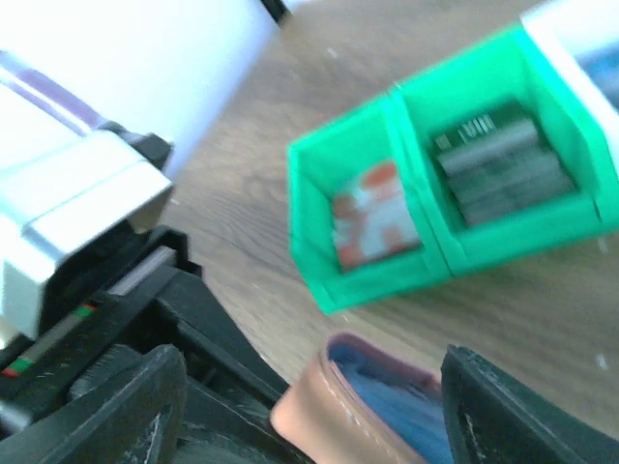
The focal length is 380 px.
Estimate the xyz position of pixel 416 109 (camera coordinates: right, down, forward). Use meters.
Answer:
(0.108, -0.121, 0.372)

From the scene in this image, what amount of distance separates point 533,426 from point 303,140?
0.376 m

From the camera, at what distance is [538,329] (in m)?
0.275

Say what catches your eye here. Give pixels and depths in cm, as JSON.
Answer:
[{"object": "green plastic bins", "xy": [383, 281], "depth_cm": 32.2}]

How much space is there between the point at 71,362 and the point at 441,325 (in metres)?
0.275

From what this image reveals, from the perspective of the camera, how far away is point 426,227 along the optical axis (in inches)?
11.50

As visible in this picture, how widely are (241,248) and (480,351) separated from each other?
316mm

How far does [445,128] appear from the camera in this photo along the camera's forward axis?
0.385m

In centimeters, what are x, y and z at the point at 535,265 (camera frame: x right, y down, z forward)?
(18.0, 2.6, 29.6)

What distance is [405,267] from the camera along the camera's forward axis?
0.311 m

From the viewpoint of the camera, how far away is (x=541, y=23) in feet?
1.018

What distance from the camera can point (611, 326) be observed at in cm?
25.2

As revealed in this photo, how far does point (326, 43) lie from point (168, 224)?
410 mm

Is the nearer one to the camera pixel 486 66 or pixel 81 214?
pixel 81 214

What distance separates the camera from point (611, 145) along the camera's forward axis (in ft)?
0.780

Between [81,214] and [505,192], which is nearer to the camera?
[81,214]

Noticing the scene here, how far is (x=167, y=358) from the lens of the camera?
0.085 metres

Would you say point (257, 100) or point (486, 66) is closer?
point (486, 66)
